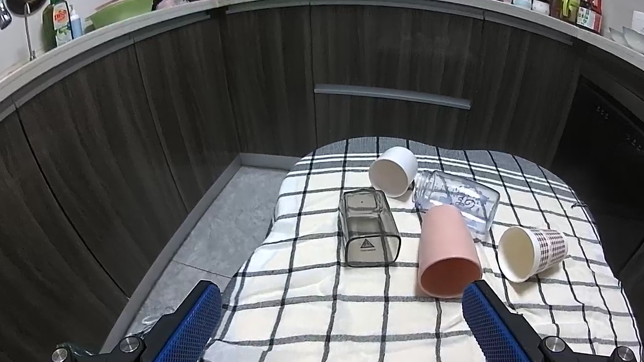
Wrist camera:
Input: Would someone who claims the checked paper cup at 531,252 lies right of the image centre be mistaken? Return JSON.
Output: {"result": "no"}
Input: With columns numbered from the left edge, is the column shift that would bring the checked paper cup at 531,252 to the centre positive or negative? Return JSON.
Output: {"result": "negative"}
